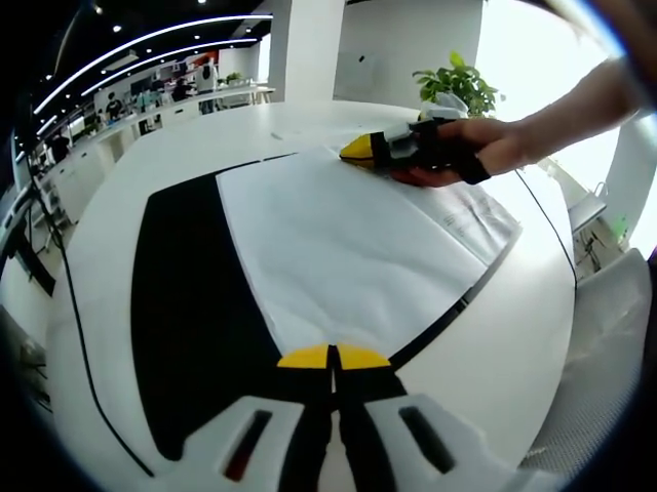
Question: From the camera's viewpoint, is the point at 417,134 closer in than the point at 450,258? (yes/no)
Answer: no

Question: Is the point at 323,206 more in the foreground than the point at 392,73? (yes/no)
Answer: yes

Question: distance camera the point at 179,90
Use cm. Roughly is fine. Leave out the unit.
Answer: 257

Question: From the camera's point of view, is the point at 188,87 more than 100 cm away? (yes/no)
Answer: yes

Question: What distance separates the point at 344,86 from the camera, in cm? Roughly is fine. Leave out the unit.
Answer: 279

